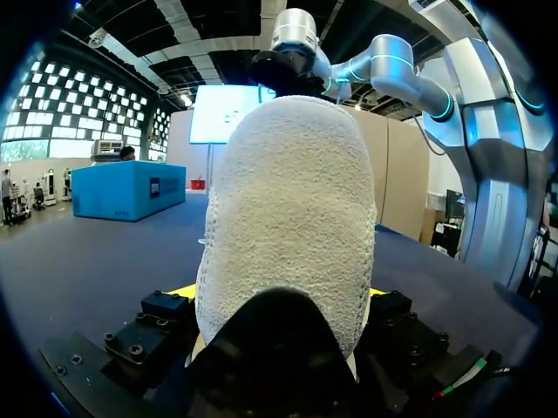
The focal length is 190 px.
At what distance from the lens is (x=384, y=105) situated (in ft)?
12.780

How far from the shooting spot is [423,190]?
219.4 cm

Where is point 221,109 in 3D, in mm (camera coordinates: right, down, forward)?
(-540, -1013, 1532)

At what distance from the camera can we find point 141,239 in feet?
0.803

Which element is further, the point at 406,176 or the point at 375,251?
the point at 406,176

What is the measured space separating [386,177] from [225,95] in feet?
7.277

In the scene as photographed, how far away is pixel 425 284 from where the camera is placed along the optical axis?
15.9 cm

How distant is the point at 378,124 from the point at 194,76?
16.899 feet

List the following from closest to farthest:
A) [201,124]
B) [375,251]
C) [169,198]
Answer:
[375,251], [169,198], [201,124]

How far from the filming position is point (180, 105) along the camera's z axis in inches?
194.73

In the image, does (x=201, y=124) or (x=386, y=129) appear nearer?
(x=201, y=124)

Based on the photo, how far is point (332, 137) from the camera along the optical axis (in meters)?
0.055

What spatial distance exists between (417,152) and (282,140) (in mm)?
3042

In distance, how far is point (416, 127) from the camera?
1980 millimetres

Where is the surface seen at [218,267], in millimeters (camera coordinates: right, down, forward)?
(-18, 17, 54)

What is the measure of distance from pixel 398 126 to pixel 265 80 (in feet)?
8.806

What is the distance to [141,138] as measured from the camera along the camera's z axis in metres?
4.625

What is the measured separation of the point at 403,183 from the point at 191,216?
2.709 meters

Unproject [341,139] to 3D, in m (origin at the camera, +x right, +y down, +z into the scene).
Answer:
(0.021, -0.025, 0.055)

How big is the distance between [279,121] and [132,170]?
16.52 inches

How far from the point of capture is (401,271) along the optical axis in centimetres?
20.0

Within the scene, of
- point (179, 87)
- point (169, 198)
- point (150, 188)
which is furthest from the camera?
point (179, 87)
